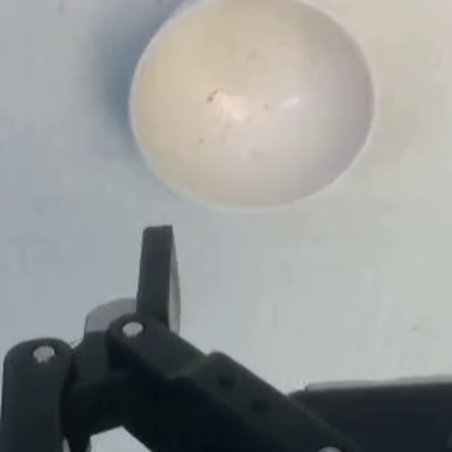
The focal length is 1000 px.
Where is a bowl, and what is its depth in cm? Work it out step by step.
Position in the image: (253, 94)
Edge pixels: (130, 96), (373, 96)
Span in the image = 373 - 130 = 243 px
True span ≈ 11.6 cm
Distance from the camera = focal length · true span / span in the image = 1000 · 11.6 / 243 = 47.7 cm
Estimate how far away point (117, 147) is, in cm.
56.0
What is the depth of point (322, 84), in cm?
51.6
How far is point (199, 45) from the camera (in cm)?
50.7
